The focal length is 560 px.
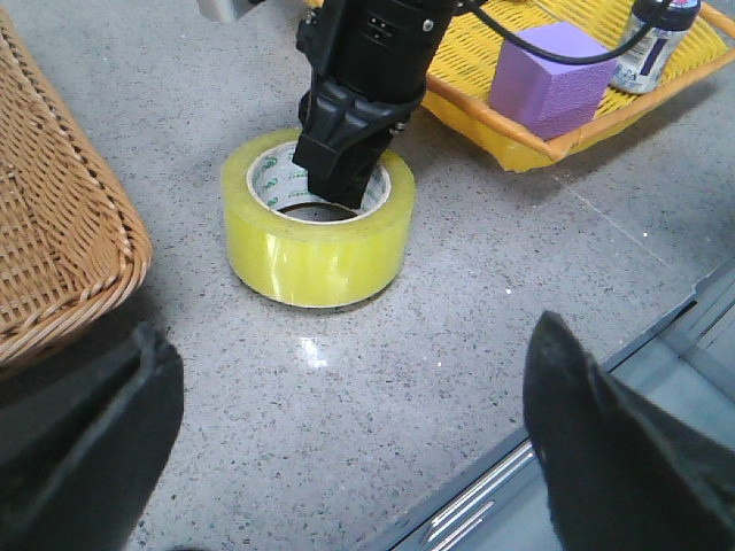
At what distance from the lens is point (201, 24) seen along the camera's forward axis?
0.53m

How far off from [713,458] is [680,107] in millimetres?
511

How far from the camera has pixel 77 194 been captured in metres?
0.31

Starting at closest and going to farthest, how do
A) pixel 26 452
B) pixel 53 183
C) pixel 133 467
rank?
1. pixel 26 452
2. pixel 133 467
3. pixel 53 183

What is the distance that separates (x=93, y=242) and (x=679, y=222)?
0.38m

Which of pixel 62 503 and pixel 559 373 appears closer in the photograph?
pixel 62 503

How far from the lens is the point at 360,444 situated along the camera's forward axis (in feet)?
0.92

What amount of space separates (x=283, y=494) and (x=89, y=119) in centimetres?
31.7

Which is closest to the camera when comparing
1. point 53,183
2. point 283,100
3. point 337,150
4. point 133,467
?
point 133,467

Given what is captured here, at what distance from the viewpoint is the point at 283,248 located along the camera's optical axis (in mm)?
289

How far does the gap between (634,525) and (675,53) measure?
533mm

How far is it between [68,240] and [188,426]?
0.13 meters

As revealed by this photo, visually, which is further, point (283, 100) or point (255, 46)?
point (255, 46)

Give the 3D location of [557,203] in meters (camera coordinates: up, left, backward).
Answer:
(0.033, -0.135, -0.405)

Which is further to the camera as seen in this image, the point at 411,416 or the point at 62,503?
the point at 411,416

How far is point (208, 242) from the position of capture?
0.36 meters

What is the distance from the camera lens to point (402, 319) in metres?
0.33

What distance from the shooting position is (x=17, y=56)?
1.179ft

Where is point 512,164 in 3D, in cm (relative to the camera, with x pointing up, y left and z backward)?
(5.9, -10.0, -39.3)

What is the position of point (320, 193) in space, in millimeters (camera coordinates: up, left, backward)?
(36, 30, -357)

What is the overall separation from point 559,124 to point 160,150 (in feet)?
0.97

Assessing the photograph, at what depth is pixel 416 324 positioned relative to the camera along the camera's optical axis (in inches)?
12.95

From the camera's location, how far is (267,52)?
1.665 feet
